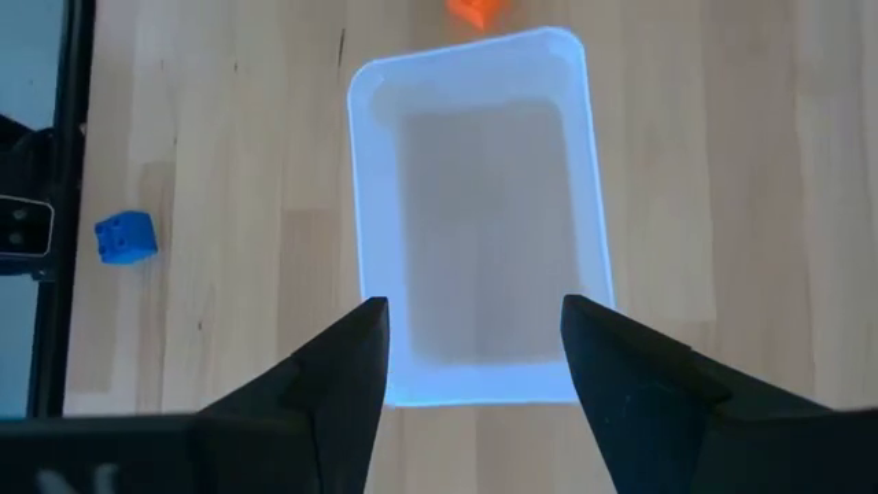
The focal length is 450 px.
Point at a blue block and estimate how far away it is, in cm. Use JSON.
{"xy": [126, 233], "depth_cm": 32.7}
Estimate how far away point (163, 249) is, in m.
0.344
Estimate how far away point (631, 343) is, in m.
0.079
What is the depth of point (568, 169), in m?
0.284
